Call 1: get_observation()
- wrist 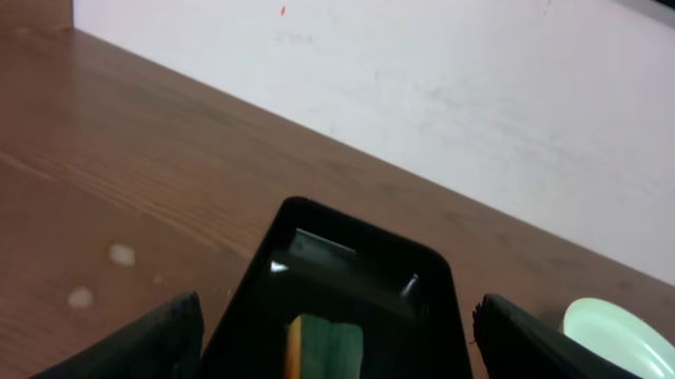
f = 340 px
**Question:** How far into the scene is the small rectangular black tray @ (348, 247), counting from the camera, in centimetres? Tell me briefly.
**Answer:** Looks like 37.3 centimeters.

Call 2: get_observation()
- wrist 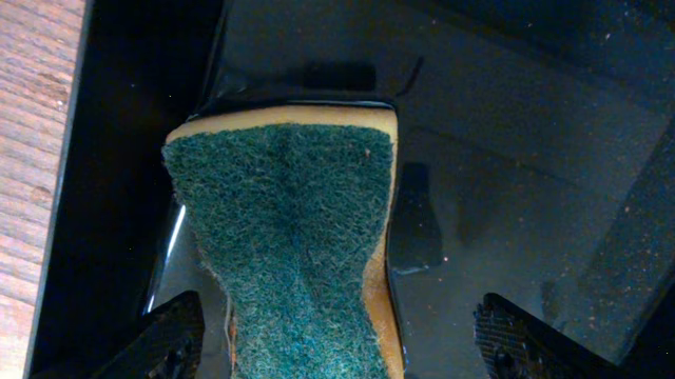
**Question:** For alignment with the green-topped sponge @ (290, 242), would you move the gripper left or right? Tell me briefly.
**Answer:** Left, no doubt.

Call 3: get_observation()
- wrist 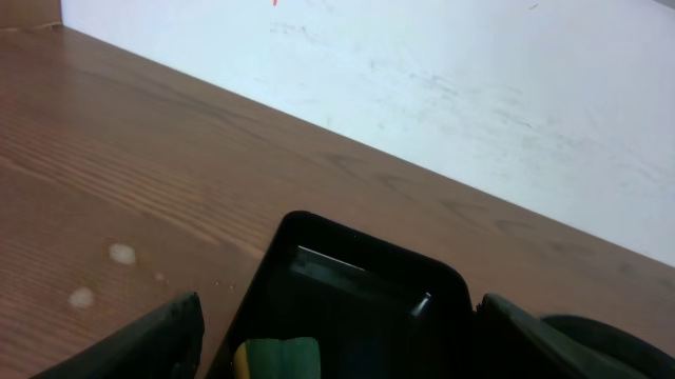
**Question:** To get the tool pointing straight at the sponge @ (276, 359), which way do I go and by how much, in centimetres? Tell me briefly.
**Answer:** 4.0 centimeters to the left and 12.4 centimeters down should do it.

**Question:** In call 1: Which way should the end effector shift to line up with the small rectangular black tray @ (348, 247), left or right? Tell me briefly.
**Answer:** Right, that's it.

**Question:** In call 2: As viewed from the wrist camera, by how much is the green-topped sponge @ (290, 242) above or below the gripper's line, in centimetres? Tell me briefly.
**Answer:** 2.3 centimeters up in the tool frame.

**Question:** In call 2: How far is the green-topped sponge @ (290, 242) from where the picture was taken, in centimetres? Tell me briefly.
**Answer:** Close to 8.5 centimeters.

